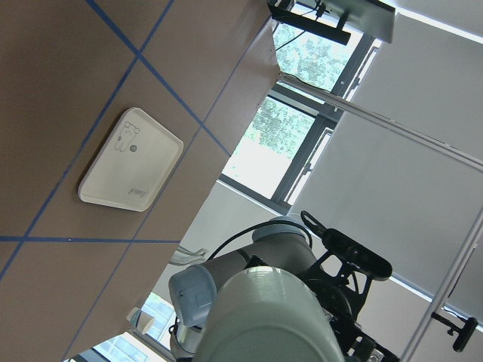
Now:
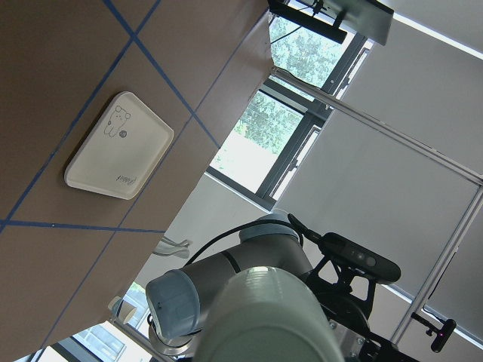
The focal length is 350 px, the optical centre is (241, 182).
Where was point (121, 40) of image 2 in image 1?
[126, 59]
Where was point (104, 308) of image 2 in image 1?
[123, 319]
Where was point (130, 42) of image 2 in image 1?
[135, 60]
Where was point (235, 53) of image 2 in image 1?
[240, 62]
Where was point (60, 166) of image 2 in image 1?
[74, 182]
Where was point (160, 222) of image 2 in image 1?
[174, 232]
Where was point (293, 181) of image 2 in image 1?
[308, 185]
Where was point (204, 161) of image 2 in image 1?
[215, 170]
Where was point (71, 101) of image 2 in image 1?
[81, 120]
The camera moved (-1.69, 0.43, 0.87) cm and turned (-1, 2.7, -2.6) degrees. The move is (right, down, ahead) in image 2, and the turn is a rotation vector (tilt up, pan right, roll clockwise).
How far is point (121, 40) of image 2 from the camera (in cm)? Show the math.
Match in image 1: (126, 59)
Lens distortion: small
With the camera's turn undone = (126, 59) rotated by (1, -2.7, 2.6) degrees = (113, 44)
Disparity in x = 113 - 121 = -8 px, too small to triangulate
Depth: about 60.9 cm
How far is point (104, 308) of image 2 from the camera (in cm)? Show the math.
Match in image 1: (123, 319)
Lens distortion: small
With the camera's turn undone = (123, 319) rotated by (1, -2.7, 2.6) degrees = (99, 308)
Disparity in x = 99 - 104 = -5 px, too small to triangulate
Depth: about 125.3 cm
